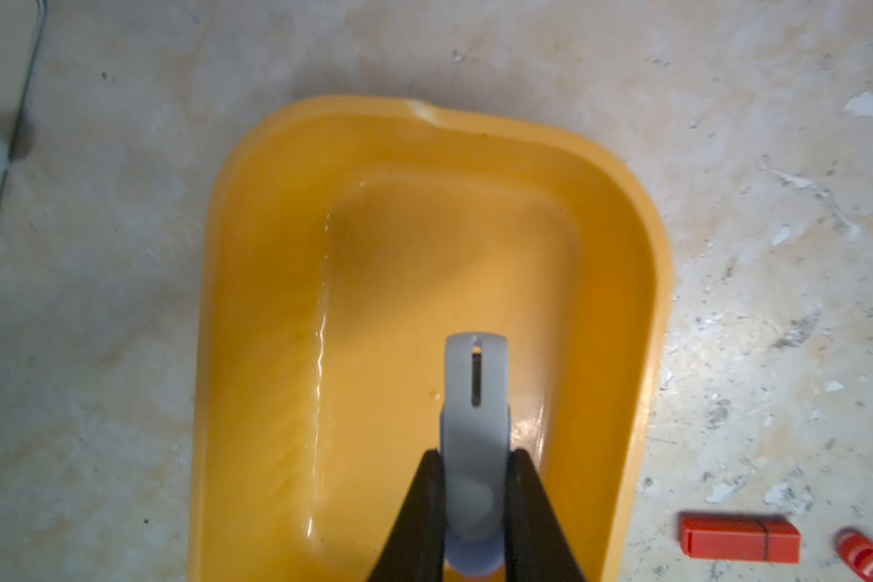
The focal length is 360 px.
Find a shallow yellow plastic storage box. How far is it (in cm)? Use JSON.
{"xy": [406, 222], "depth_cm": 18.8}
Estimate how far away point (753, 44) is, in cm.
16.9
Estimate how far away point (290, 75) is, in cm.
18.9
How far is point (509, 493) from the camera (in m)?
0.07
